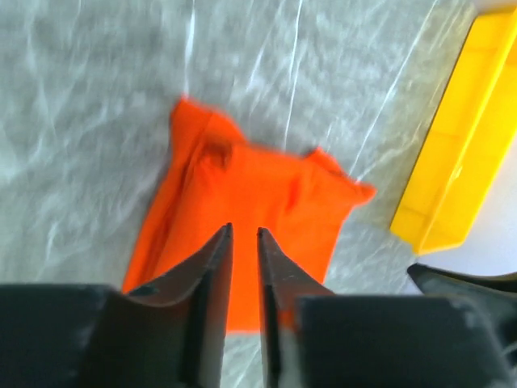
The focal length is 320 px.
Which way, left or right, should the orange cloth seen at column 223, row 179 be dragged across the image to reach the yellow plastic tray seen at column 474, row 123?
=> Right.
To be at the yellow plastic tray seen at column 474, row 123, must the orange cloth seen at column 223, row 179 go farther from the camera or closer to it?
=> Farther.
